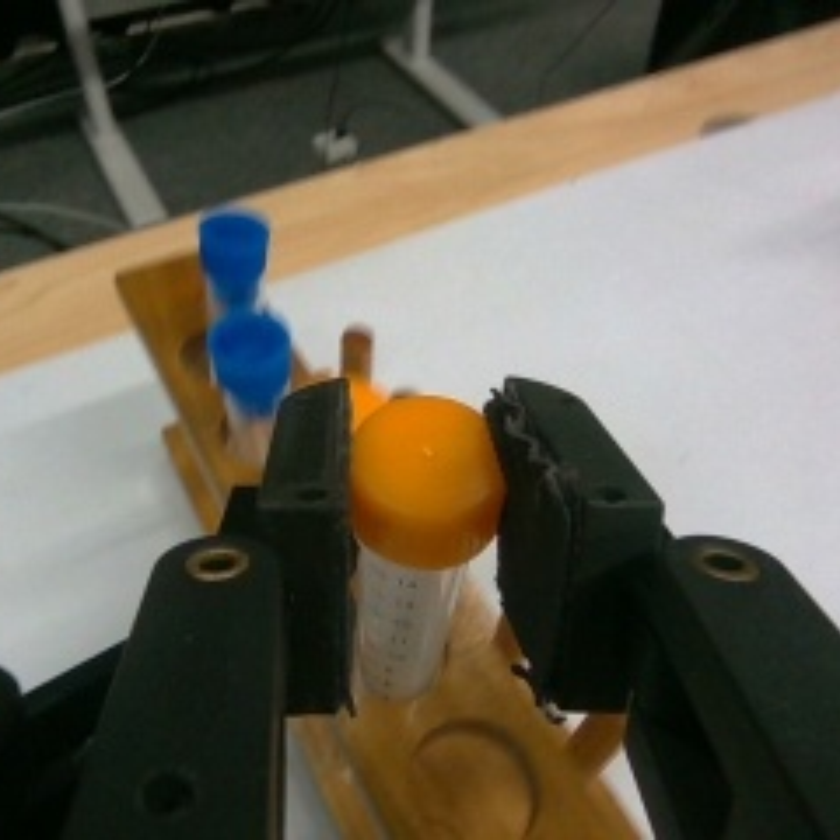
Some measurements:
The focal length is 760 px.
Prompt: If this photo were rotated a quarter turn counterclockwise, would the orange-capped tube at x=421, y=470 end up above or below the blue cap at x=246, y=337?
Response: above

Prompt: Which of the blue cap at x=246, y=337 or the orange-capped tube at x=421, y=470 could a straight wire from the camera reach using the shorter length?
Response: the orange-capped tube

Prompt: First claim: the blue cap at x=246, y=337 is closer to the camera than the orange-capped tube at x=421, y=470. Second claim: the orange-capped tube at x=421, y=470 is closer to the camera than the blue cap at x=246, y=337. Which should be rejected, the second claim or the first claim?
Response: the first claim

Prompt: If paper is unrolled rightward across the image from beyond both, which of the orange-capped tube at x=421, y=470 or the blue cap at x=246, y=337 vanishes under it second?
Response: the orange-capped tube

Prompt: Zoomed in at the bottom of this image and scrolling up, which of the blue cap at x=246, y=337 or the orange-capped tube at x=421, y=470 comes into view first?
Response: the orange-capped tube

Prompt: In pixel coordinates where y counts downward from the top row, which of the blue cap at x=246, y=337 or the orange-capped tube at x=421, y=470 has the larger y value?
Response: the orange-capped tube

